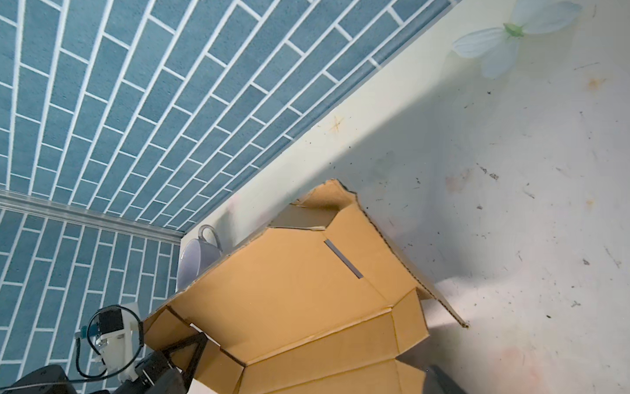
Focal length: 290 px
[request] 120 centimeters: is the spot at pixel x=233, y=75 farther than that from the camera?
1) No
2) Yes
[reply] 1
